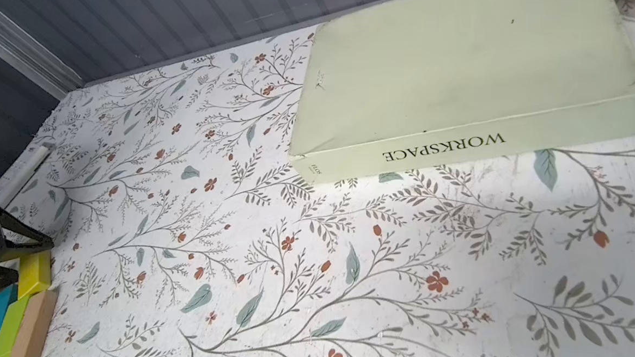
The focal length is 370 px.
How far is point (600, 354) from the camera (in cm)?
20.4
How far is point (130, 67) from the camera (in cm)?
73.6
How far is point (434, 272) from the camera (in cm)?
26.3
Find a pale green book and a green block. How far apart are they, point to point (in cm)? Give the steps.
Pale green book: at (490, 65), depth ≈ 29.0 cm
Green block: at (14, 314), depth ≈ 39.8 cm
Gap in the image plane ≈ 53.1 cm
Depth gap = 39.8 - 29.0 = 10.8 cm
Total distance = √(gap in the image plane² + depth gap²) = √(53.1² + 10.8²) = 54.2 cm
